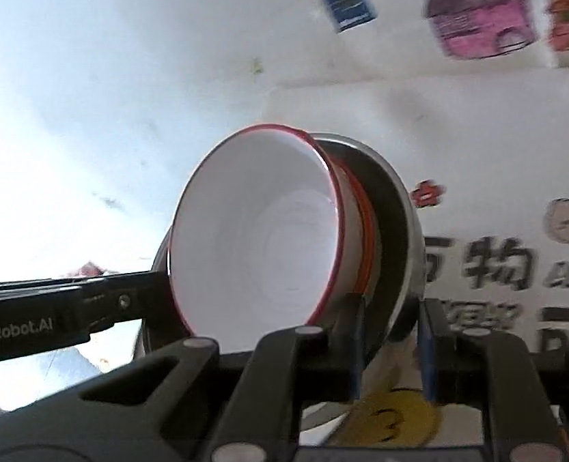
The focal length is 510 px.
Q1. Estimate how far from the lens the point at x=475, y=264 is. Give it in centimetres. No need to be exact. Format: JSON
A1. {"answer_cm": 27}

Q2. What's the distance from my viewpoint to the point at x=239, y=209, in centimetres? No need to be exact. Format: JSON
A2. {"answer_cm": 19}

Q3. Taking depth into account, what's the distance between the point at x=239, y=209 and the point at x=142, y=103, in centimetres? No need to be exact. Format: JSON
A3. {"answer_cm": 47}

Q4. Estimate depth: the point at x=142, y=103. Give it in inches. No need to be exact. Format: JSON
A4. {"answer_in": 24}

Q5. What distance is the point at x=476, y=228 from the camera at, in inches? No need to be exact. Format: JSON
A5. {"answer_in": 11}

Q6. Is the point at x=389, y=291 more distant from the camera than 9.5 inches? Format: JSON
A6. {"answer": false}

